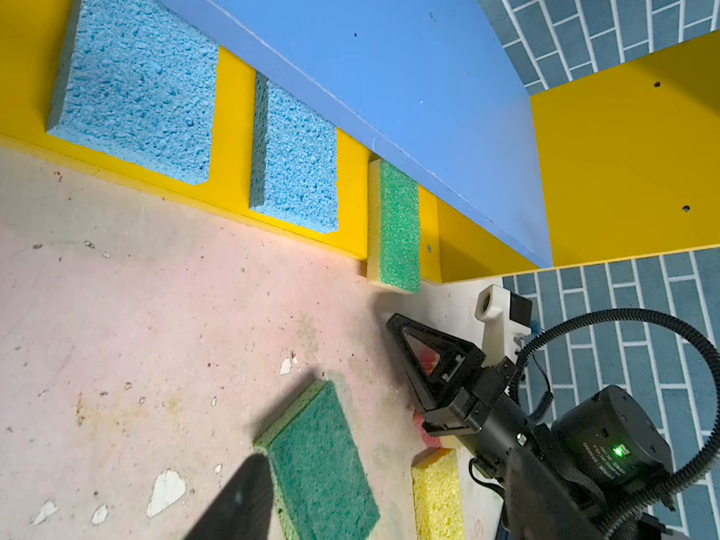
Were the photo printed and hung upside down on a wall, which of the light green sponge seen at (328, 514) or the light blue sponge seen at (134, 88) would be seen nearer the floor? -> The light blue sponge.
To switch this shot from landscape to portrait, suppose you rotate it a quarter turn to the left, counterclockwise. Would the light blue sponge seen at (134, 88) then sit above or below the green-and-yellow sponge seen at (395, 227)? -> Below.
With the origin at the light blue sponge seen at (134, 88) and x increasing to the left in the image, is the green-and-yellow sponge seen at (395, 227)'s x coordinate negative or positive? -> Negative.
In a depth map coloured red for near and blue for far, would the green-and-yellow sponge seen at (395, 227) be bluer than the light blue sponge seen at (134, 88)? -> Yes.
